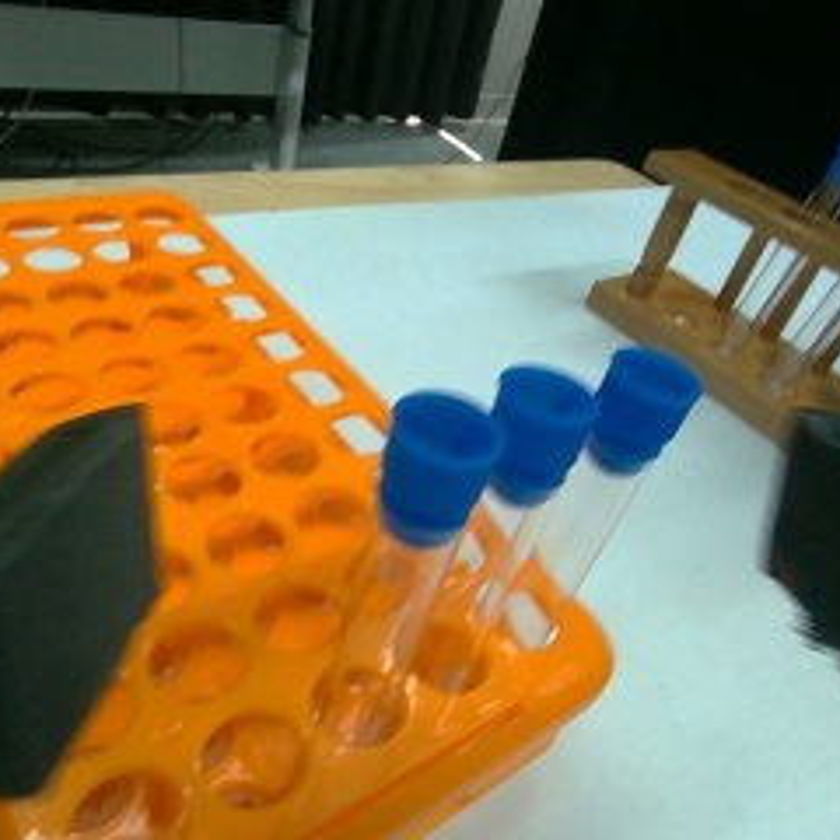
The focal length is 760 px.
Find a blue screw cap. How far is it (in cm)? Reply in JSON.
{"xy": [652, 390], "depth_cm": 12.7}
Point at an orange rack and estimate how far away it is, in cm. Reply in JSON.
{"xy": [33, 313], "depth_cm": 22.2}
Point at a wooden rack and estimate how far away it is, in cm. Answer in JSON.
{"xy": [652, 302], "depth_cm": 39.4}
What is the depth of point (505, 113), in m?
2.732
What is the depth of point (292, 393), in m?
0.221
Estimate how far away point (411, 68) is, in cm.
238.8
